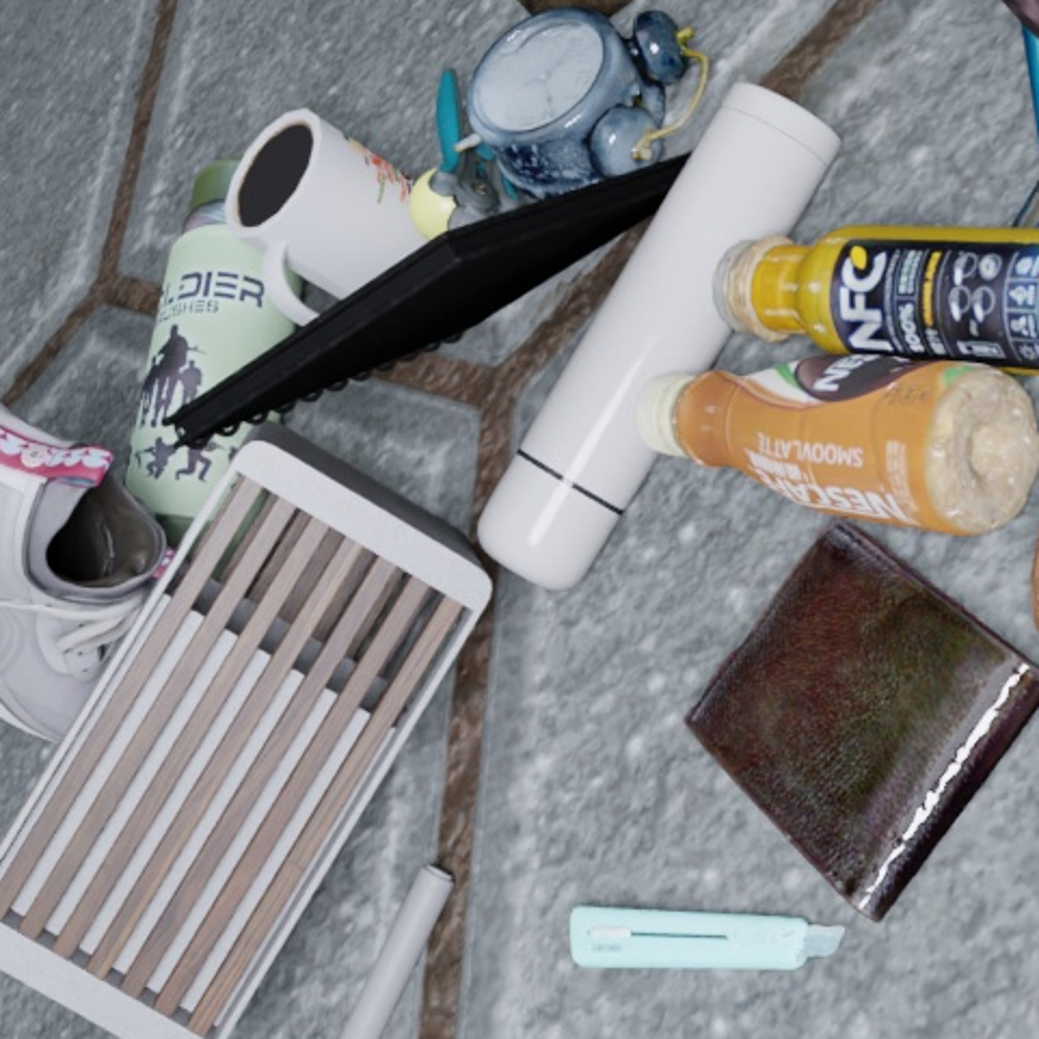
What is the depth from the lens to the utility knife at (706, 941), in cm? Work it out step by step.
Edge pixels: (569, 936), (840, 941)
Physical size across the view: about 9.5 cm
Size in the image = sqrt((840 - 569)^2 + (941 - 936)^2) = 271 px
Focal length: about 1980 px
Depth = focal length * physical size / size in the image = 1980 * 9.5 / 271 = 69.4 cm
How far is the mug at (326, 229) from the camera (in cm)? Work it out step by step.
Edge pixels: (265, 129), (369, 281)
Physical size across the view: about 9.5 cm
Size in the image = sqrt((369 - 265)^2 + (281 - 129)^2) = 184 px
Depth = focal length * physical size / size in the image = 1980 * 9.5 / 184 = 102.2 cm
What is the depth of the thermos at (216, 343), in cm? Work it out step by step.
Edge pixels: (232, 160), (158, 520)
Physical size across the view: about 19.8 cm
Size in the image = sqrt((232 - 158)^2 + (520 - 160)^2) = 368 px
Depth = focal length * physical size / size in the image = 1980 * 19.8 / 368 = 106.5 cm
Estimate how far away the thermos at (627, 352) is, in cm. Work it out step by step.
Edge pixels: (793, 100), (512, 573)
Physical size across the view: about 23.0 cm
Size in the image = sqrt((793 - 512)^2 + (573 - 100)^2) = 550 px
Depth = focal length * physical size / size in the image = 1980 * 23.0 / 550 = 82.8 cm
